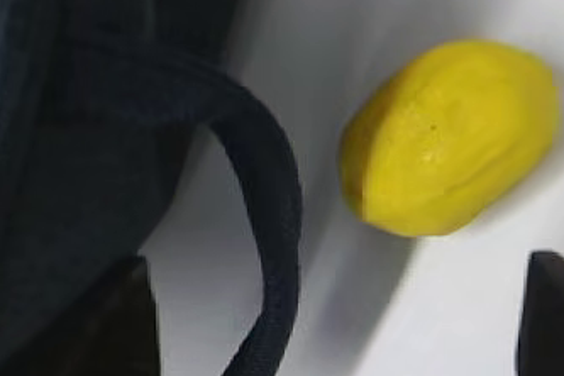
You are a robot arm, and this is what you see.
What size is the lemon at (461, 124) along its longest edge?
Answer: 67 mm
